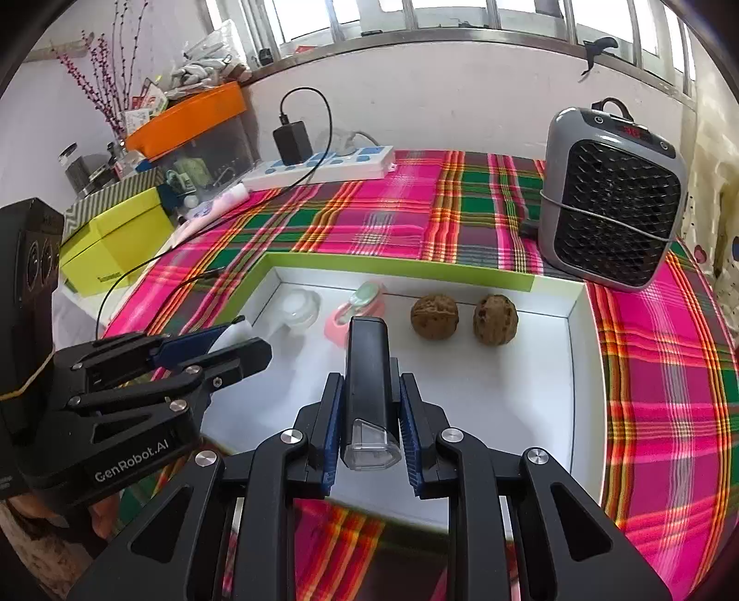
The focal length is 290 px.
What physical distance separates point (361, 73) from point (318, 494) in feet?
1.870

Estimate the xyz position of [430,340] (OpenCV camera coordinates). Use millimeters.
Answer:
(40, 19, 179)

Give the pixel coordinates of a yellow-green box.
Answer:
(115, 241)

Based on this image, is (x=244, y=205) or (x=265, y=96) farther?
(x=265, y=96)

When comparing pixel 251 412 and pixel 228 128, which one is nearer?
pixel 251 412

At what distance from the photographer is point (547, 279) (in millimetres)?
150

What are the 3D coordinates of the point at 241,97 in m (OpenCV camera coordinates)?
(-0.258, -0.435, 0.420)

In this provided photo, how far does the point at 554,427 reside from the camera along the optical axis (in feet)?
0.406

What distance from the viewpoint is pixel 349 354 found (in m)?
0.123

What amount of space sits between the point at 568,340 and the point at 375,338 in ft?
0.435

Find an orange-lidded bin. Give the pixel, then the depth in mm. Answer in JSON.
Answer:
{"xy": [184, 115], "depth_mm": 330}

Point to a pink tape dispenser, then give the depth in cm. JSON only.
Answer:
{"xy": [355, 307], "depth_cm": 18.2}

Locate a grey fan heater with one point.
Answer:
(609, 203)

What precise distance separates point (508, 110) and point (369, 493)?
0.542 metres

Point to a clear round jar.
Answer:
[301, 307]

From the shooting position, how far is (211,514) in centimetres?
4.8

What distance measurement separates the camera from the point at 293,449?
7.3 cm

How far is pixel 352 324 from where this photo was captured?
134 mm

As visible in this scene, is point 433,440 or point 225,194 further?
point 225,194

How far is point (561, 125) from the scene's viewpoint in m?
0.124

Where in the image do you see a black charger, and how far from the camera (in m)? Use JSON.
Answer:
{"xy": [293, 143], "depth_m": 0.368}

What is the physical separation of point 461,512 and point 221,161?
634 millimetres

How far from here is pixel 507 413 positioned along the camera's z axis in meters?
0.137
